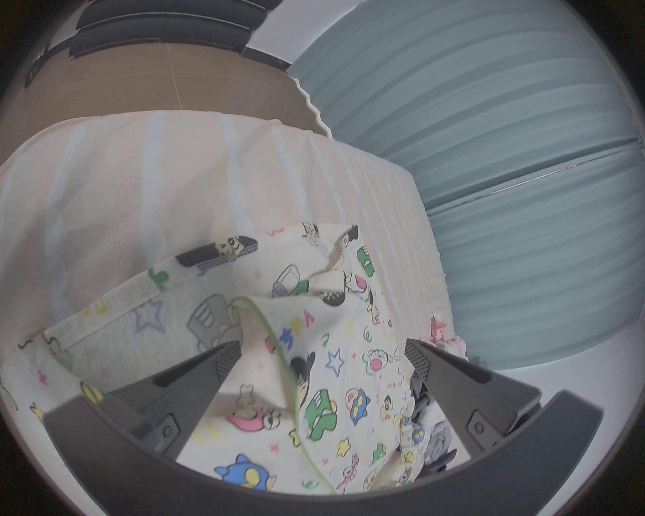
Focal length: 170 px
From where the picture was taken, pixel (464, 225) is about 92.3 cm away.
From where the picture was taken, pixel (385, 313) is about 26.5 cm away.
From where the picture was taken, pixel (373, 405) is about 19.9 cm away.
From where the picture was taken, pixel (396, 279) is about 34.4 cm away.
From where the picture was taken, pixel (182, 278) is about 9.7 cm away.
From where the picture was taken, pixel (180, 156) is about 10.8 cm away.
